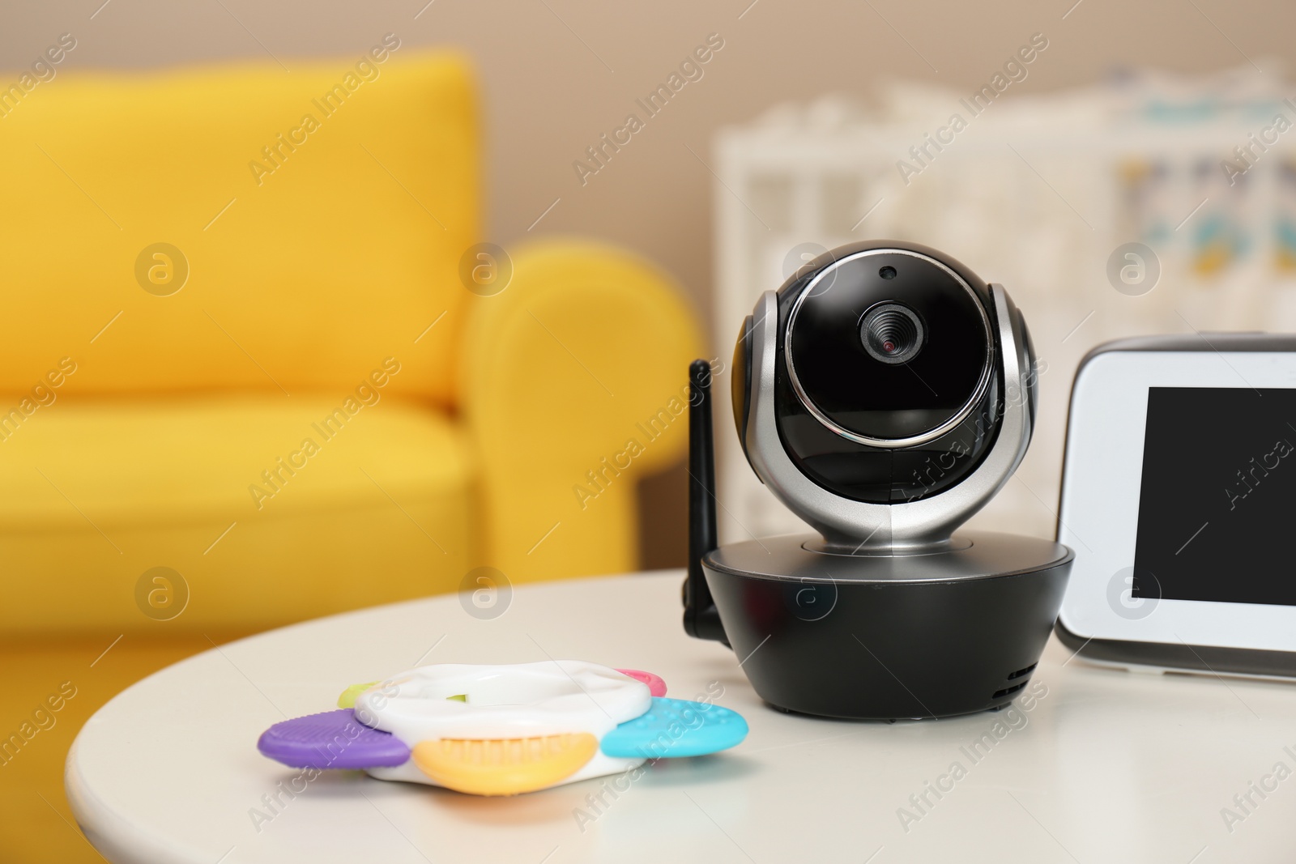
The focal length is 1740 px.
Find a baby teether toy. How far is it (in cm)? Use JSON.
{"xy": [502, 727], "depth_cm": 41.2}
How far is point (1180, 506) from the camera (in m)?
0.516
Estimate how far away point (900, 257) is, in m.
0.472
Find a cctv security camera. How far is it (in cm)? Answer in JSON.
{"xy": [879, 494], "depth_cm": 47.2}
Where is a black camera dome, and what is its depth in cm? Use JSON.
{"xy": [881, 371], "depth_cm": 46.0}
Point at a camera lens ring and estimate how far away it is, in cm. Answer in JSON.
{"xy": [892, 440], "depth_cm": 46.4}
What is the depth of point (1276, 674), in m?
0.502
